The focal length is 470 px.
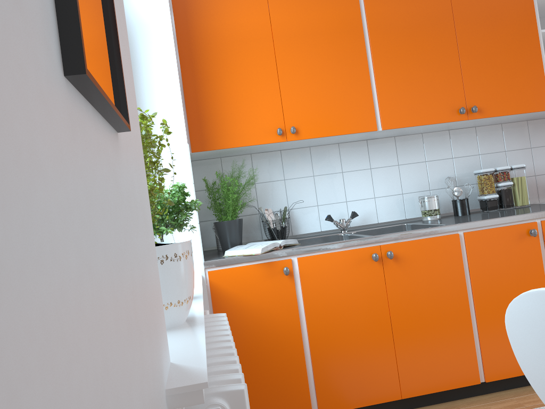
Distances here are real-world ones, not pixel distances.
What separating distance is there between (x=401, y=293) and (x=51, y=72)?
2196mm

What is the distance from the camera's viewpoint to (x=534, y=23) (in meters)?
2.78

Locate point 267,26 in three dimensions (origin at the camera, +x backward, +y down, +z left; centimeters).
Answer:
(-257, -94, -5)

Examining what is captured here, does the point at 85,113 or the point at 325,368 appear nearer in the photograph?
the point at 85,113

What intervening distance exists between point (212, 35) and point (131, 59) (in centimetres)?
55

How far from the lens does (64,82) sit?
361 mm

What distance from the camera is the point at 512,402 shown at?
223 cm

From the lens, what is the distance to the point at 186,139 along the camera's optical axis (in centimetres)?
219

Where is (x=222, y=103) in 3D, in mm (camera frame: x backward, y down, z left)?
(-2527, -515, 191)

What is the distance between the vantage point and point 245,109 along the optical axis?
8.34 ft

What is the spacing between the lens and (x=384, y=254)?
7.49 feet

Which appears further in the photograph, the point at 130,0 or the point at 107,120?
the point at 130,0

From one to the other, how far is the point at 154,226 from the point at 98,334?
1.14m

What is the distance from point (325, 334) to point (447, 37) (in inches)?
71.2

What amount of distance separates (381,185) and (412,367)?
115 centimetres

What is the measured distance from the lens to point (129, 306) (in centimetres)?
52

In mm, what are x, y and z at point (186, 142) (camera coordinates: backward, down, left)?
(-2186, -261, 333)

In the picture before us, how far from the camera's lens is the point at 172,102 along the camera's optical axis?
7.17 feet

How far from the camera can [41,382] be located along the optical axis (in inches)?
9.3

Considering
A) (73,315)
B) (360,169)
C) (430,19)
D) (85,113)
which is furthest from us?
(360,169)

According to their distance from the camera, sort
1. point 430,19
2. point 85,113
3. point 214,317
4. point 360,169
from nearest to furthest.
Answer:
point 85,113 → point 214,317 → point 430,19 → point 360,169

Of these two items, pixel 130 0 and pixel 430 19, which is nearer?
pixel 130 0

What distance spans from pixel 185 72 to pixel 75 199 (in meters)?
2.28
